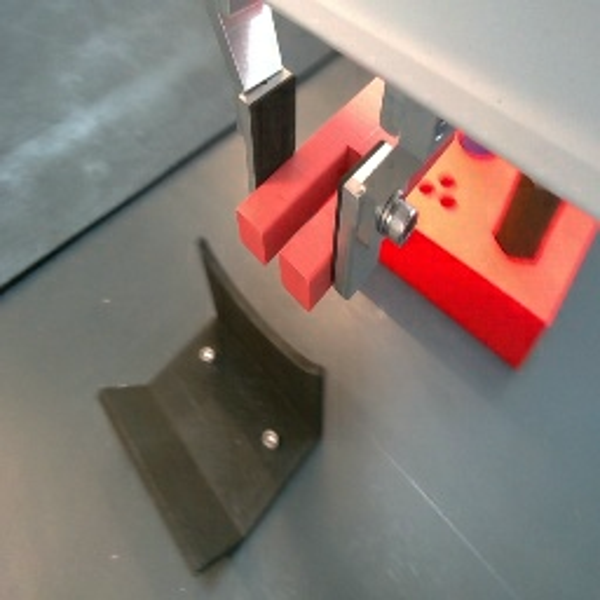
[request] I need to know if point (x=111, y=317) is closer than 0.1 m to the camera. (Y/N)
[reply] N
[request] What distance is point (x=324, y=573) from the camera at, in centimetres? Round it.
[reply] About 23 cm
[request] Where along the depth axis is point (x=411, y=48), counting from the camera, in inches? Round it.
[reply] About 3 in
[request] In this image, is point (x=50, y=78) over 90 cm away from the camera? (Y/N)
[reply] N
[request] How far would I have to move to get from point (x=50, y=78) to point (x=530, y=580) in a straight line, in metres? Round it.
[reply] About 0.51 m
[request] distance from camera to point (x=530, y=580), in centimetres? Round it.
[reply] About 22 cm
